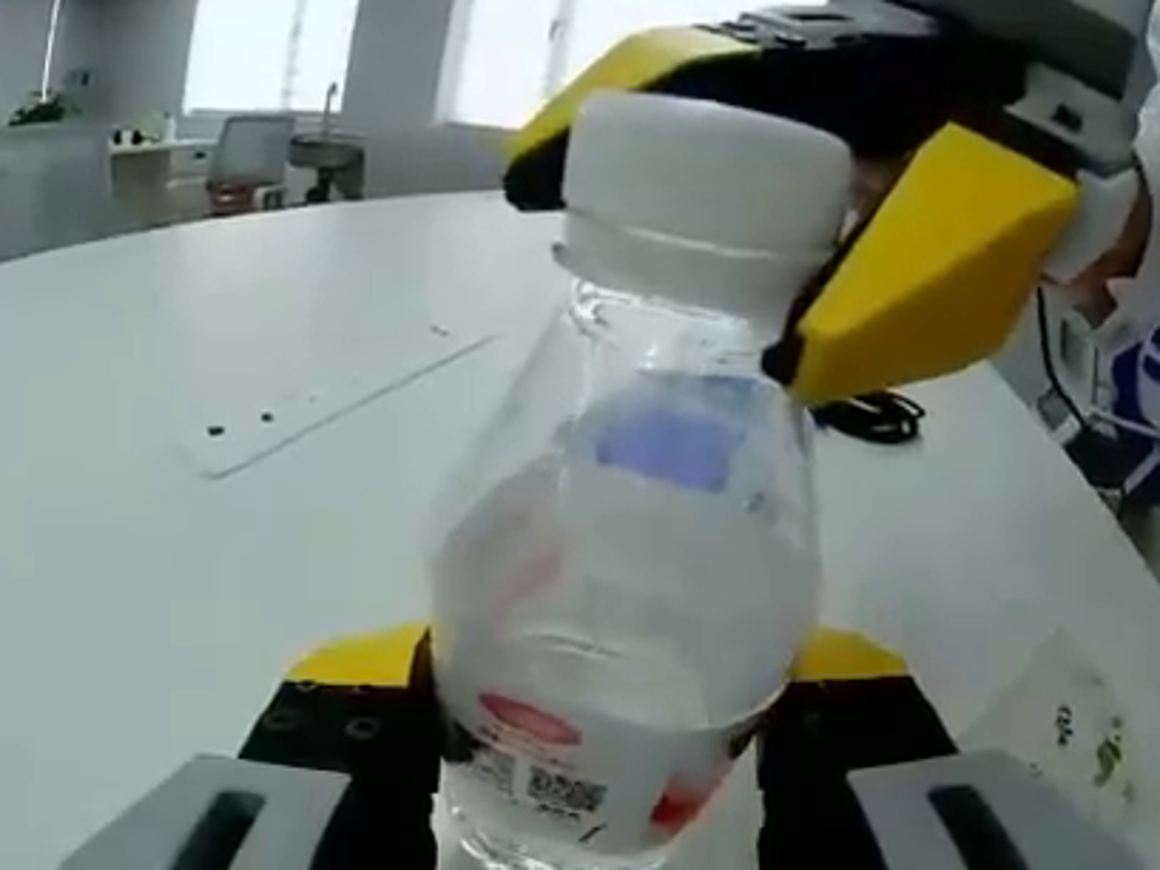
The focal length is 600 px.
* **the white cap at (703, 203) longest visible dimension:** 3.1 centimetres
